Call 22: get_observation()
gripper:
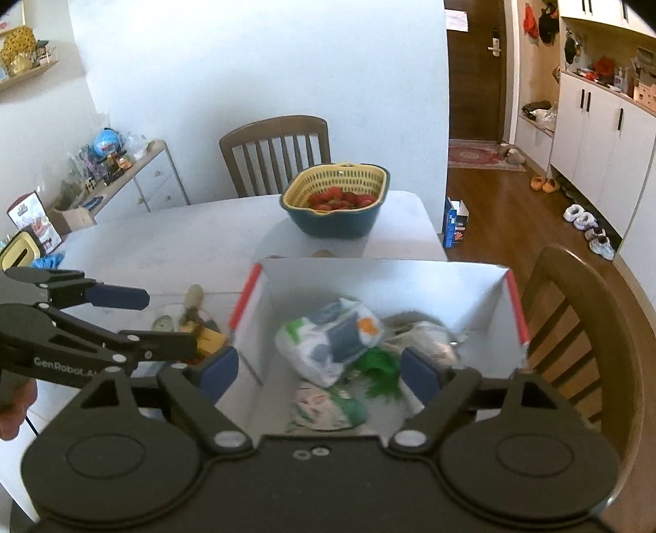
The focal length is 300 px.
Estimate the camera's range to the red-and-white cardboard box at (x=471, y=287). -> 29.9 centimeters
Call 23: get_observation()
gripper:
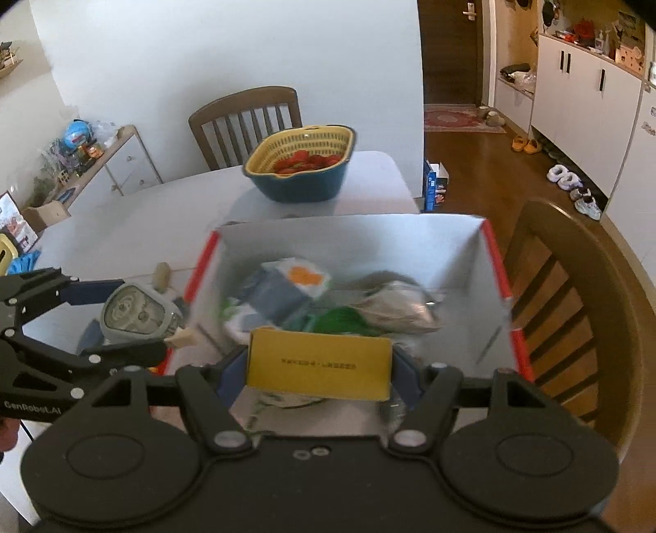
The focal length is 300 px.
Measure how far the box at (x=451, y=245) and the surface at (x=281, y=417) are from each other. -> 23.5 centimeters
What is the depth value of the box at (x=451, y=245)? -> 28.5 centimeters
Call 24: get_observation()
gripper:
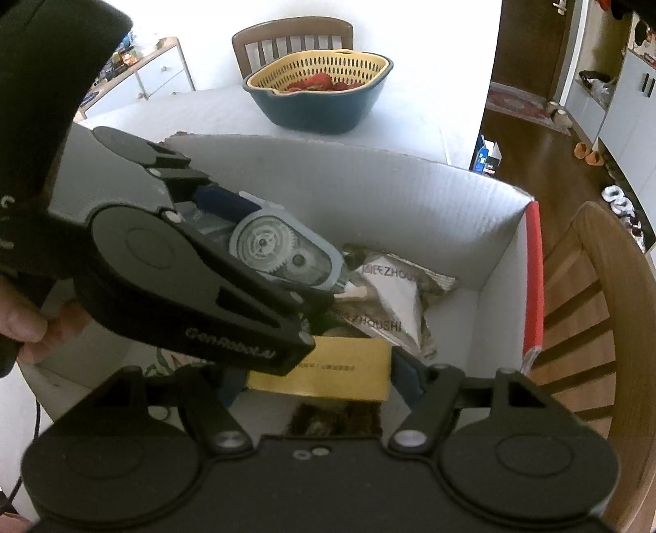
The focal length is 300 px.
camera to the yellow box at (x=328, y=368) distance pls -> 12.3 centimeters
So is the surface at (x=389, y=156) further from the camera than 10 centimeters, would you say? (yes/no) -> yes
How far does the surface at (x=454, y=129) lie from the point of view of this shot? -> 108.1 centimeters
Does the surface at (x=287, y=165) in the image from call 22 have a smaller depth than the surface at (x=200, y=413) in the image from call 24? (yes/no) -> no
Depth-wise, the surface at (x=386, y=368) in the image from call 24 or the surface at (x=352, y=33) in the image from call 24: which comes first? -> the surface at (x=386, y=368) in the image from call 24
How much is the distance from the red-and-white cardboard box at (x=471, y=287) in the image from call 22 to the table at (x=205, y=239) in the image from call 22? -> 48.7 centimeters
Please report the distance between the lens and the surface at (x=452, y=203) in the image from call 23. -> 152.7 centimeters
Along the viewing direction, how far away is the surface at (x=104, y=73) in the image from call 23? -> 82.4 centimeters
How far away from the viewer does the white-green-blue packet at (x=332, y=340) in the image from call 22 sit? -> 30.4 centimeters
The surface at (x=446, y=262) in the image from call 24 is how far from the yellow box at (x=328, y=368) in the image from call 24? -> 13.5 centimeters
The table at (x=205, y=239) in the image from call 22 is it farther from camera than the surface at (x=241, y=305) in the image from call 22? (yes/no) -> yes
